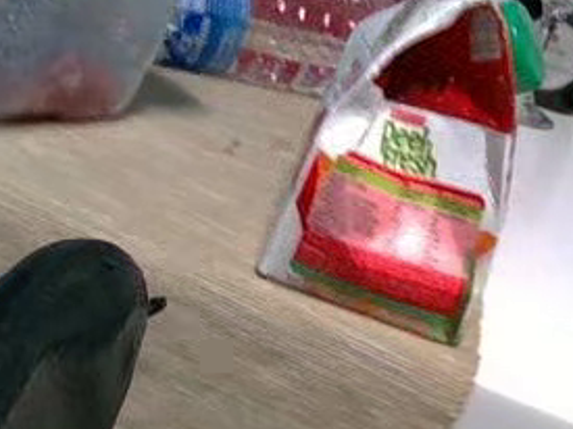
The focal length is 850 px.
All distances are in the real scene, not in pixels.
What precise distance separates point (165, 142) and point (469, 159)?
0.134m

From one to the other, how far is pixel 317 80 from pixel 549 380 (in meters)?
0.234

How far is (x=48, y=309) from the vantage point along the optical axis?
0.078 m

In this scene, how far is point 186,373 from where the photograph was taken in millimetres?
262

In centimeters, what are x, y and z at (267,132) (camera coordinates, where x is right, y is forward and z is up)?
(-0.8, 37.8, 3.7)

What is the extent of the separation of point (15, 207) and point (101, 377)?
186mm

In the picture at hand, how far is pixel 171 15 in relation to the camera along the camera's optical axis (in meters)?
0.319

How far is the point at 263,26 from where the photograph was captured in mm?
425

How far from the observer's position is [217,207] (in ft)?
0.966

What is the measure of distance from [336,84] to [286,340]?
82 millimetres

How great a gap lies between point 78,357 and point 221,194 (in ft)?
0.741

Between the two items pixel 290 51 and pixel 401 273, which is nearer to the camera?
pixel 401 273

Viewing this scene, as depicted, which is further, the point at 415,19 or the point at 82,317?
the point at 415,19

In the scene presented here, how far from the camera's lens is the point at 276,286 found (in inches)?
10.16

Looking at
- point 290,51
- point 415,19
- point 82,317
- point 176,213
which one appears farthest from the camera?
point 290,51

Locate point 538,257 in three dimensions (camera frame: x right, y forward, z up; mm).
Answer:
(108, 357, -18)

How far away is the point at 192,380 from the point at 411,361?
0.068m

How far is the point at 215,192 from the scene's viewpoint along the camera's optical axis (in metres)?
0.305

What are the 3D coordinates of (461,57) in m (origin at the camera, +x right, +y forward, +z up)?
(0.051, 0.242, 0.046)

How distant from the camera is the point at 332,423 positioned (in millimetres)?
255

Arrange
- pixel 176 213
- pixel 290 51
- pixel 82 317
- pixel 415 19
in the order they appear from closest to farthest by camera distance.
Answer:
pixel 82 317, pixel 415 19, pixel 176 213, pixel 290 51

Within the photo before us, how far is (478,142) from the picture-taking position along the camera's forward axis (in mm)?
245
